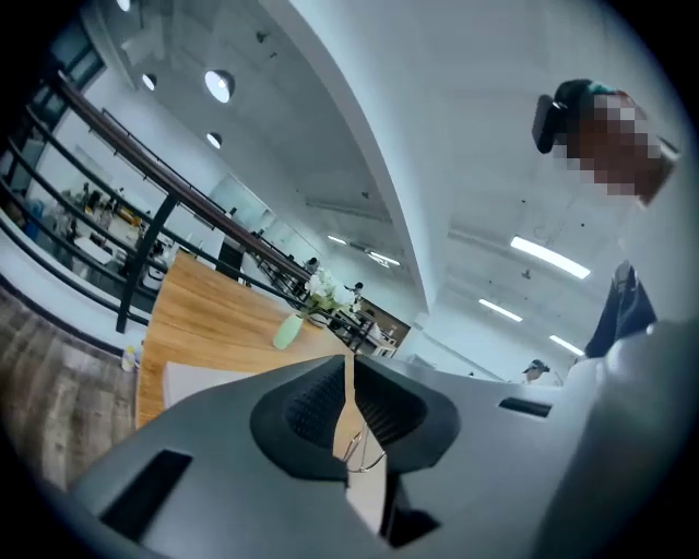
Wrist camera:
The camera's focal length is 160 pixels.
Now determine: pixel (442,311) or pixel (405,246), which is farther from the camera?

Pixel (442,311).

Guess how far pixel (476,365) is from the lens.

Roughly 3.85 m.

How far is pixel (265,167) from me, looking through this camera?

Roughly 4.08 m.

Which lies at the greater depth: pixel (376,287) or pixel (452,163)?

Pixel (376,287).

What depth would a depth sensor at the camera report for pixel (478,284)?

Roughly 3.98 m.

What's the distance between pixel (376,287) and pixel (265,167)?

Roughly 5.43 m.

